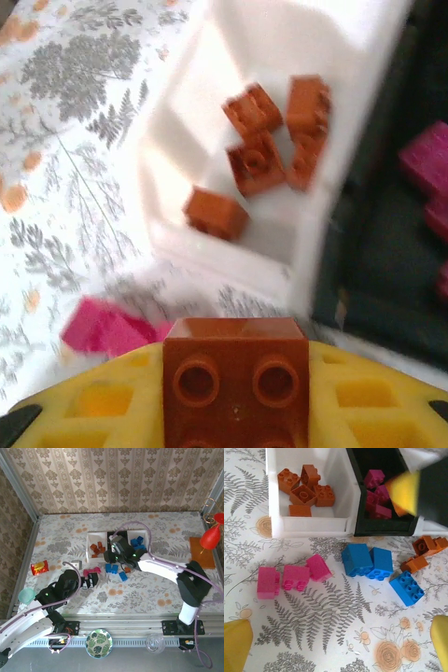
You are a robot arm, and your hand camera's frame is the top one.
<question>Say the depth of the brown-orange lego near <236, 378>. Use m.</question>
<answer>Its depth is about 0.075 meters.</answer>
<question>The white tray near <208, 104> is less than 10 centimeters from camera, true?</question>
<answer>No</answer>
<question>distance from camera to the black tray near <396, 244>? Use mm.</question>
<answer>210 millimeters.</answer>
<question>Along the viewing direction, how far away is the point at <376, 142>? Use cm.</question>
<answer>Estimated at 15.5 centimeters.</answer>
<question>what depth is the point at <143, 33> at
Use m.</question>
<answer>Close to 0.352 meters.</answer>
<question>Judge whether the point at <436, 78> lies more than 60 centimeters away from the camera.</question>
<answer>No</answer>
